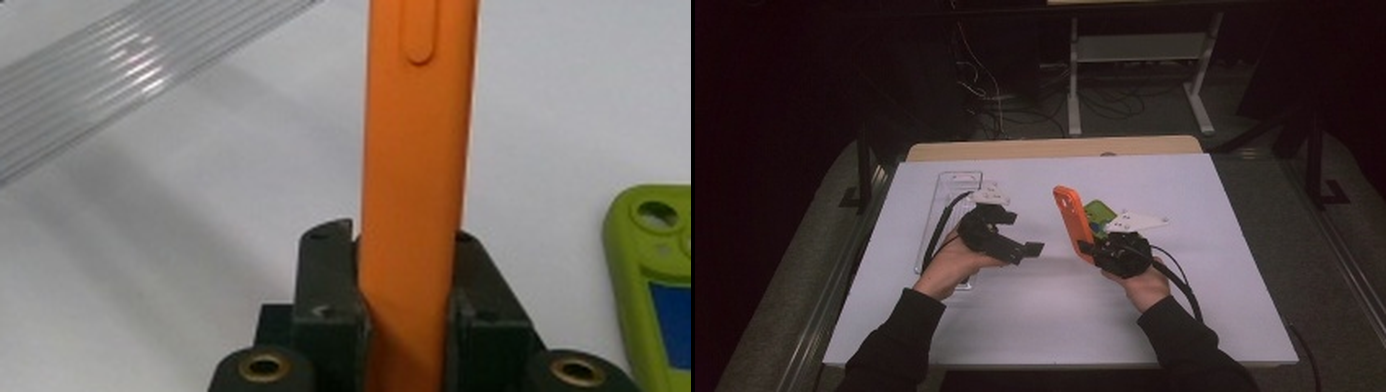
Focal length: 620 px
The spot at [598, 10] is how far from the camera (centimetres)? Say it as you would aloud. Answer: thirty-two centimetres
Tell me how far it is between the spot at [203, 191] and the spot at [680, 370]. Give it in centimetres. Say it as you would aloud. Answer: eighteen centimetres
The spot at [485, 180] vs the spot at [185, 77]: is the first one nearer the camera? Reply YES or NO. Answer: YES
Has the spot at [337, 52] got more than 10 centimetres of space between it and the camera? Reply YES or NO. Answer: YES
